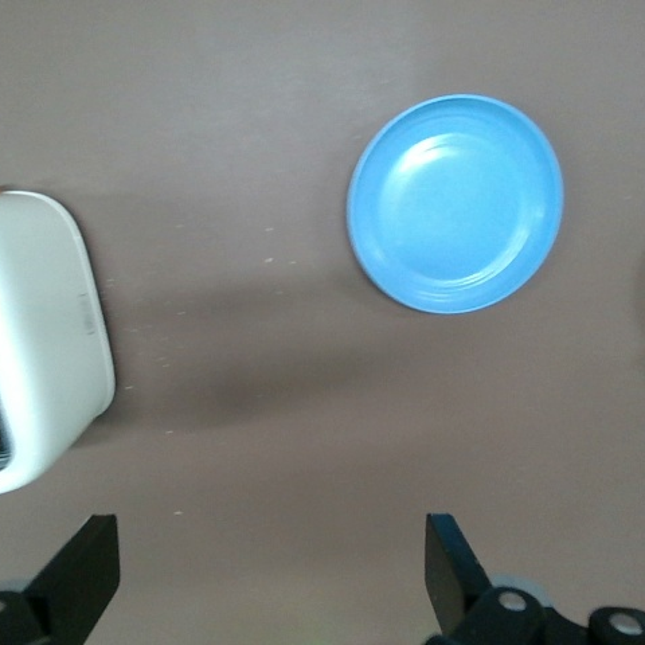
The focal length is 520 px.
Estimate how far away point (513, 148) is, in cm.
47.6
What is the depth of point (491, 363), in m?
0.545
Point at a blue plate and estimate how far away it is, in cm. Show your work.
Pixel: (456, 195)
Opposite edges: (455, 96), (455, 312)
Apparent size = 312 - 96 = 216 px
Real size ≈ 19.7 cm
Depth = focal length * real size / apparent size = 520 * 19.7 / 216 = 47.4 cm
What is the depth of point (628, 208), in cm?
50.6
